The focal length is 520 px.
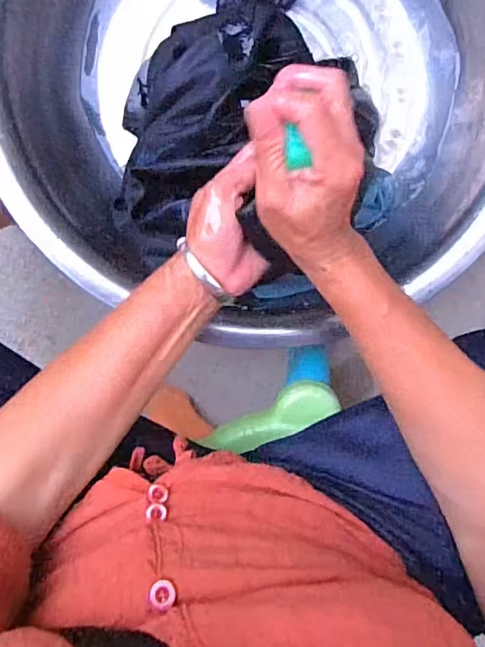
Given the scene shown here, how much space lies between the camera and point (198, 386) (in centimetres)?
72.5

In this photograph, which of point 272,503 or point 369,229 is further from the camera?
point 369,229

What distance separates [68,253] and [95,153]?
0.152 meters

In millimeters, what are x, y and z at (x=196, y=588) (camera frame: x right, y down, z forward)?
(-21, 118, 267)

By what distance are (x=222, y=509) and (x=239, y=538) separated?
1.12 inches

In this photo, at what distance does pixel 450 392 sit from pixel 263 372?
421 millimetres

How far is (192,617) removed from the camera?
25.0cm

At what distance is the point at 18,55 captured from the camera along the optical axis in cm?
49.5

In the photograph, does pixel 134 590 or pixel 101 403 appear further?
pixel 101 403

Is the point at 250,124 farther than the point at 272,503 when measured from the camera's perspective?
No

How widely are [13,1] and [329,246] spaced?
41.3 cm

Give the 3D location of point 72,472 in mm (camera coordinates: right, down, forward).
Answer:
(-102, 84, 334)

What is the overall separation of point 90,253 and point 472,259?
37.1 cm

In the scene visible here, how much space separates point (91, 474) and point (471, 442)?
0.760ft

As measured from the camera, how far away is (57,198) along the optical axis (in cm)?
51.3

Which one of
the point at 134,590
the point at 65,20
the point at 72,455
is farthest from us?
the point at 65,20

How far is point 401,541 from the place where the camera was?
14.17 inches

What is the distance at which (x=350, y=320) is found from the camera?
1.130 ft

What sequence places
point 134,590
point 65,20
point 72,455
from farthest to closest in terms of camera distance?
point 65,20 > point 72,455 > point 134,590

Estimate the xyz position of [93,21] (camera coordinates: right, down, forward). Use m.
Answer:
(-0.173, -0.353, 0.559)

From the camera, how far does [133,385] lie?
34.7cm

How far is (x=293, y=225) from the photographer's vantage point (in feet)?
1.019

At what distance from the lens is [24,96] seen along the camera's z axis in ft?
1.674
